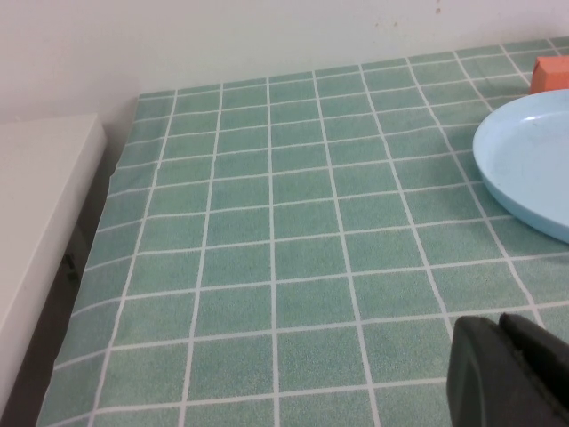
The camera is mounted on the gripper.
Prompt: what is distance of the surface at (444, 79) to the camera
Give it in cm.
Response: 58.3 cm, roughly.

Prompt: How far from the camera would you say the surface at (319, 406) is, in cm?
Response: The surface at (319, 406) sits about 30.2 cm away.

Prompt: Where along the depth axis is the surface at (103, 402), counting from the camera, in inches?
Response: Its depth is about 12.3 in.

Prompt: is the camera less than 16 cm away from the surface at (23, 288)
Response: no

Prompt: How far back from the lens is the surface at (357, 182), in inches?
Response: Maybe 18.0 in.

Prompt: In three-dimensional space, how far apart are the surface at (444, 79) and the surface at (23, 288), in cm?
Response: My estimate is 45.1 cm.

